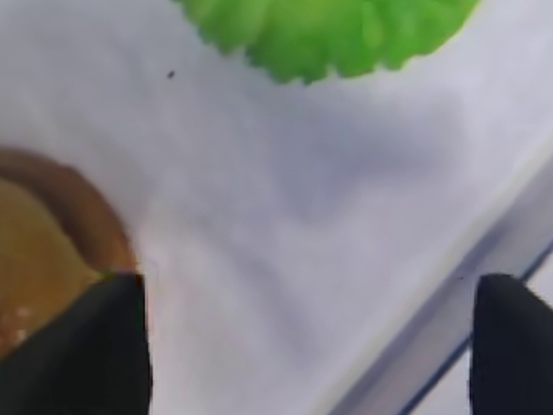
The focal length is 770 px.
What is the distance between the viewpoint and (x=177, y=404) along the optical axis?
26.9 cm

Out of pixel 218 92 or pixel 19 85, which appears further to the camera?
pixel 19 85

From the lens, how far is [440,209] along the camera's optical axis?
0.235 meters

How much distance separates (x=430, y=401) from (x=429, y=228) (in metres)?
0.056

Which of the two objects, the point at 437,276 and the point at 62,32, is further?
the point at 62,32

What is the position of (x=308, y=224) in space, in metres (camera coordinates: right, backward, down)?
(0.010, -0.248, 0.006)

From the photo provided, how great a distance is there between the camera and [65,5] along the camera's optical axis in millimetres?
261

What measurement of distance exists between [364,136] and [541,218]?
0.193 feet

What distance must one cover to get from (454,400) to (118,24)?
0.536 ft

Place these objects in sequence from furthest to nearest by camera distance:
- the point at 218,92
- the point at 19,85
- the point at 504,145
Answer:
the point at 19,85
the point at 218,92
the point at 504,145

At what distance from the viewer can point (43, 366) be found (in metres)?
0.090

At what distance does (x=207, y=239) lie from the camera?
0.258 metres

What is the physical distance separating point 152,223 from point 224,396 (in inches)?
2.47

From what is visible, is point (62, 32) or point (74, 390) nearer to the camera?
point (74, 390)

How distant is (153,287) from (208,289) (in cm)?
2.0

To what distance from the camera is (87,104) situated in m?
0.263

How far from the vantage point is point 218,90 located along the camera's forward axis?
249mm

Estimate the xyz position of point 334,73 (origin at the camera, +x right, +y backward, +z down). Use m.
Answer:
(0.018, -0.238, -0.042)

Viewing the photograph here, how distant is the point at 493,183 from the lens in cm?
23.0

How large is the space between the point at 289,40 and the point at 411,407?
0.405ft

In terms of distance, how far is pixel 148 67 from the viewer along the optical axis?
255mm

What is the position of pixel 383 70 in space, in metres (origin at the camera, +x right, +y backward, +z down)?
(0.033, -0.234, -0.042)

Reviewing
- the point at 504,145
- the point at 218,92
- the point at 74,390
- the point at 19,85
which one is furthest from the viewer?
the point at 19,85
